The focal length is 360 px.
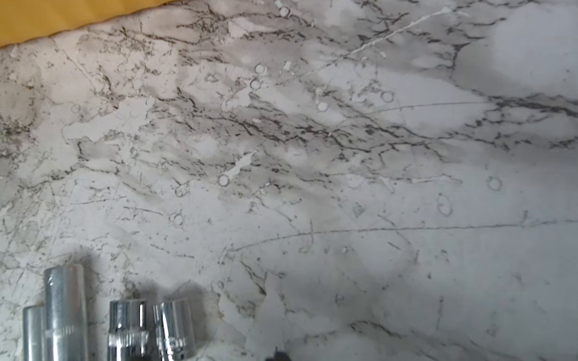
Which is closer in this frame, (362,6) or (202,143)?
(202,143)

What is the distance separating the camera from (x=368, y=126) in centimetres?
17.1

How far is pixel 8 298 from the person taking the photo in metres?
0.139

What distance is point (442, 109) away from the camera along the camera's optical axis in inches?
6.92

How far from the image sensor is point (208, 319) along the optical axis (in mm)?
145

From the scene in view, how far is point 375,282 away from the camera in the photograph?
0.155 meters

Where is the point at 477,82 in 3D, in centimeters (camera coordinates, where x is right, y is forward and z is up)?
(8.0, 18.0, 4.1)

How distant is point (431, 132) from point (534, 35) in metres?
0.064

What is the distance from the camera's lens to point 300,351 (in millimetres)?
146

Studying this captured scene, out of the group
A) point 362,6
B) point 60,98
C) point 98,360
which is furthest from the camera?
point 362,6

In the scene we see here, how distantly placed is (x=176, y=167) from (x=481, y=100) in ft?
0.451

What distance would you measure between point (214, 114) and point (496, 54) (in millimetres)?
129

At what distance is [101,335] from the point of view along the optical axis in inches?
5.51

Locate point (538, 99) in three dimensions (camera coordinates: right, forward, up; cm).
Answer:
(10.2, 18.0, 3.2)

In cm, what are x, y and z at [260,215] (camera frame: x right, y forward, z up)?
(-1.4, 15.8, -1.4)

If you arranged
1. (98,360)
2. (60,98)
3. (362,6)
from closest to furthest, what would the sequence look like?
(98,360) < (60,98) < (362,6)

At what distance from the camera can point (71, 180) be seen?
0.503 feet

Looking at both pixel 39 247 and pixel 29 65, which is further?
pixel 29 65

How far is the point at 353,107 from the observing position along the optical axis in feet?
0.567

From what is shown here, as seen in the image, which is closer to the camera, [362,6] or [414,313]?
[414,313]

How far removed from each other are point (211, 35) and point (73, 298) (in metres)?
0.132

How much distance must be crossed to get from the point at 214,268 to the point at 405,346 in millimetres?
78

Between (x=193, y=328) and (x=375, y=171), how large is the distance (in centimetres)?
9.9
